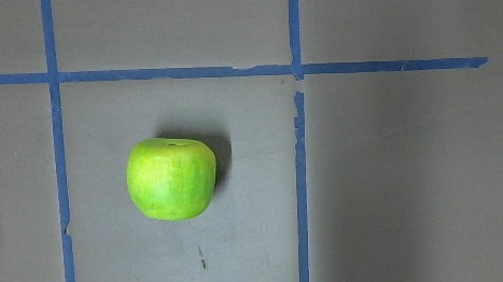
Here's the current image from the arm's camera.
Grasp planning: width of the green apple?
~7.4cm
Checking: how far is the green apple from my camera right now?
~42.1cm
